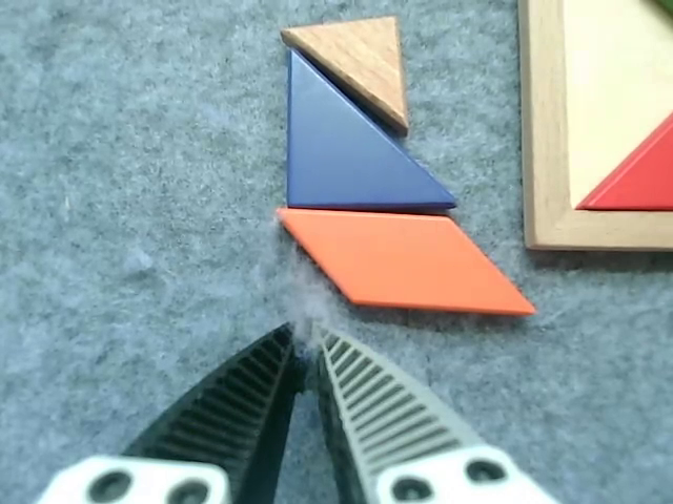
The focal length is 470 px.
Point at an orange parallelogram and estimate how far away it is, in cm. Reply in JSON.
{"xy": [404, 261], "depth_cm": 12.5}
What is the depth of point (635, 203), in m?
0.12
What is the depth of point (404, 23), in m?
0.14
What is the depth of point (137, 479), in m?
0.07
